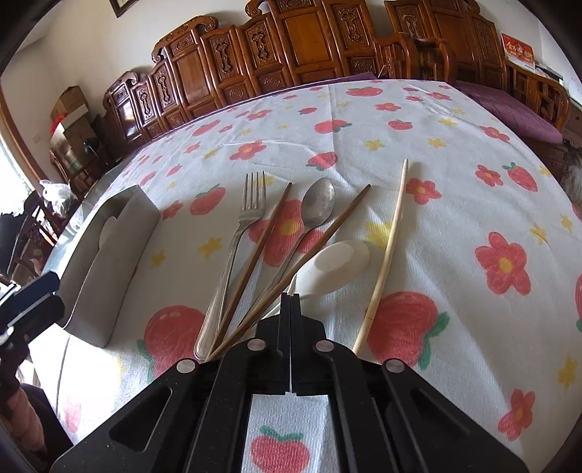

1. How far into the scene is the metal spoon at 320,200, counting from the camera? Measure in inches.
7.2
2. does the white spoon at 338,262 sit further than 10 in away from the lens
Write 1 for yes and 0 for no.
0
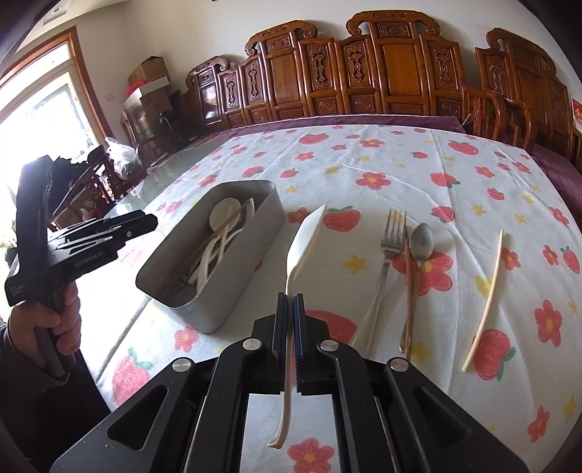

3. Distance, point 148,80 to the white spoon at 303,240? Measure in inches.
90.1
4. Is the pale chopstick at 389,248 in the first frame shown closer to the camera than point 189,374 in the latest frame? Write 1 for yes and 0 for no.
0
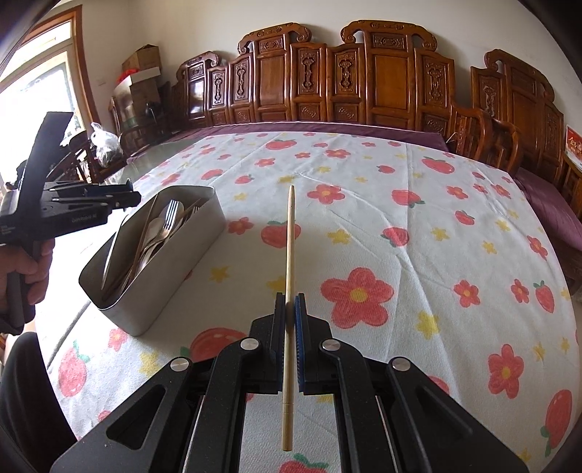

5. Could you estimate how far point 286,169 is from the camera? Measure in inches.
16.2
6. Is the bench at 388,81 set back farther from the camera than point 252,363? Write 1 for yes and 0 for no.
1
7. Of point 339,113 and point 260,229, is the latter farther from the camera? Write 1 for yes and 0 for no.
0
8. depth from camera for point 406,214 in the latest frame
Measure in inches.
10.9
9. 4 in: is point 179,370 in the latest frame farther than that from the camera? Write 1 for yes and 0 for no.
0
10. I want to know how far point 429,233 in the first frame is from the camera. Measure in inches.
5.6
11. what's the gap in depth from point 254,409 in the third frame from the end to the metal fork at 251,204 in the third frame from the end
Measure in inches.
4.5
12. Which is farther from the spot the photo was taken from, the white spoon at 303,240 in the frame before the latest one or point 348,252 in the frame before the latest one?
point 348,252 in the frame before the latest one
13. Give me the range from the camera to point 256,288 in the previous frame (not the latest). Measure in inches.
9.5
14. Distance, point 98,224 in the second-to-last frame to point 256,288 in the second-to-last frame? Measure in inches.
7.7
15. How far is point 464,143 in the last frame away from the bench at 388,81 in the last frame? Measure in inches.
21.1
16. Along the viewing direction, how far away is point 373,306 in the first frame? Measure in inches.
4.8
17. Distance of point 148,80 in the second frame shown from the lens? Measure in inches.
51.1
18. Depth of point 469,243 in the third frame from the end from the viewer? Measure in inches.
5.0
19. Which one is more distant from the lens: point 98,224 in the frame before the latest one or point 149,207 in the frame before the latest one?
point 149,207 in the frame before the latest one
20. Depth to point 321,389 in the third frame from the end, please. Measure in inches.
2.6
